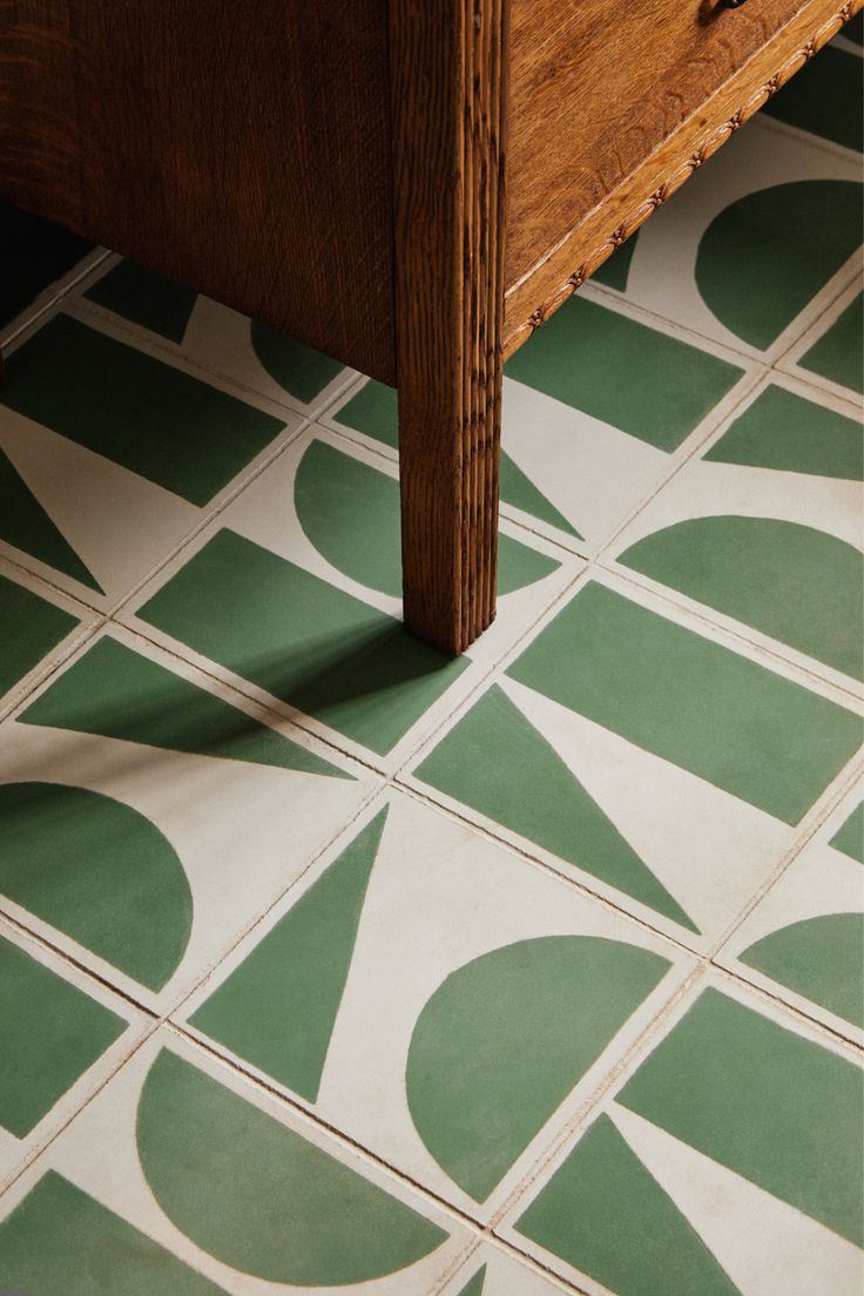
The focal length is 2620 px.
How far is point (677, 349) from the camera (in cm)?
162.4
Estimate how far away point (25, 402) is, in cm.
159.3
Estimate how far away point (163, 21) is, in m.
1.249
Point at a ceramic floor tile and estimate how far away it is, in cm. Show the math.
Pixel: (438, 999)
Opposite edges: (213, 976), (648, 1019)
Size in pixels = √((648 - 213)² + (1019 - 976)²) = 437 px
Actual size ≈ 22.5 cm
Distance from the camera = focal length × actual size / size in pixels = 2620 × 22.5 / 437 = 134.9 cm
